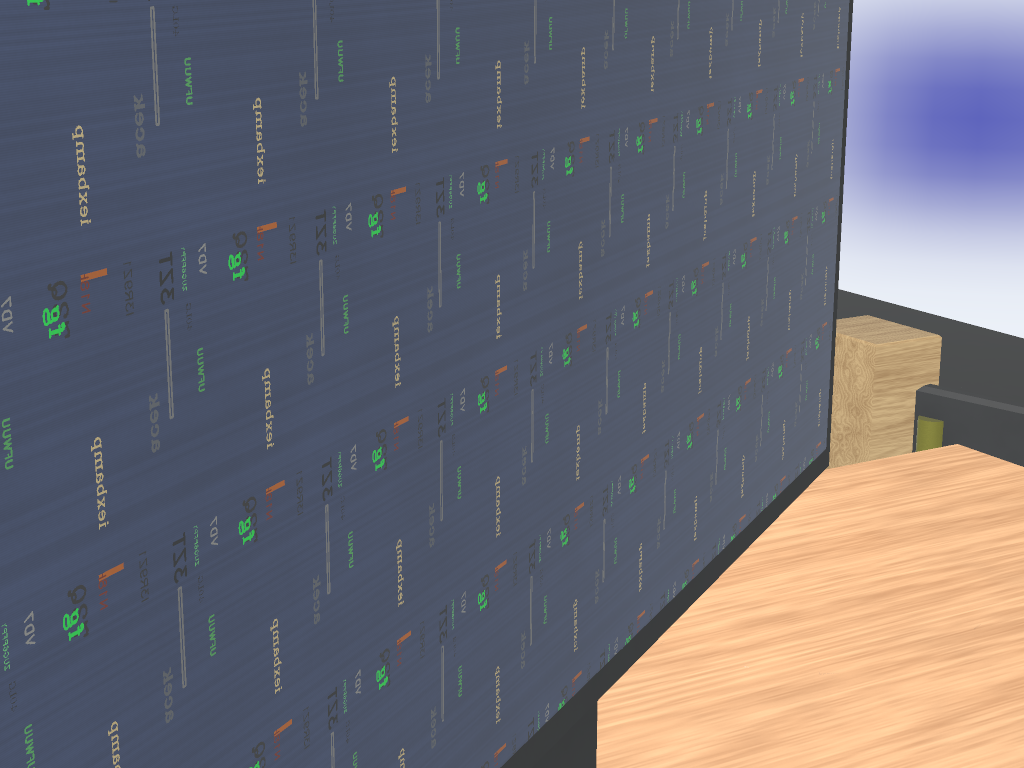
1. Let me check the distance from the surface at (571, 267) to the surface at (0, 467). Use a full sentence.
The surface at (571, 267) and the surface at (0, 467) sit about 247 millimetres from each other.
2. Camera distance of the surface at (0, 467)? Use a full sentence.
The range from the camera to the surface at (0, 467) is 298 millimetres.
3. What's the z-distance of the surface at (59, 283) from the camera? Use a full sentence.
Seen from the camera, the surface at (59, 283) lies at a depth of 307 millimetres.
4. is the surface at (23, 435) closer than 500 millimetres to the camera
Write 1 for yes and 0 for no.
1
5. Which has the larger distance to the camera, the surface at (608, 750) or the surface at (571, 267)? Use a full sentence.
Of the surface at (608, 750) and the surface at (571, 267), the camera is farther from the surface at (608, 750).
